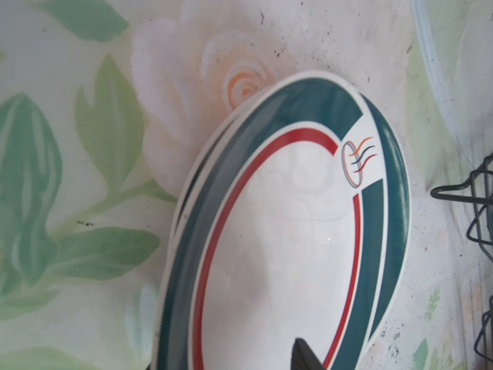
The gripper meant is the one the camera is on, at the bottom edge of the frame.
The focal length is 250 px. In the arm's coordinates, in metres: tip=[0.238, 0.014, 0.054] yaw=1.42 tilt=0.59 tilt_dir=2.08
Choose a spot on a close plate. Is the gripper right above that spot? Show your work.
Close plate: pixel (286, 258)
Where the gripper would land: (193, 304)
Offset right in the picture ≈ 0.049 m
Offset up in the picture ≈ 0.021 m
Picture right, in the arm's axes = (cos(yaw), sin(yaw)) = (cos(1.42), sin(1.42)) = (0.150, 0.989)
Picture up, in the arm's axes = (-sin(yaw), cos(yaw)) = (-0.989, 0.150)
Move = offset right * picture right + offset up * picture up = 0.049 * (0.150, 0.989) + 0.021 * (-0.989, 0.150) = (-0.013, 0.052) m
Target = tip + move = (0.238, 0.014) + (-0.013, 0.052) = (0.225, 0.066) m
Distance to move = sqrt((-0.013)^2 + 0.052^2) = 0.054 m
Lined up (within 0.02 m)? 0.054 >= 0.02, so no
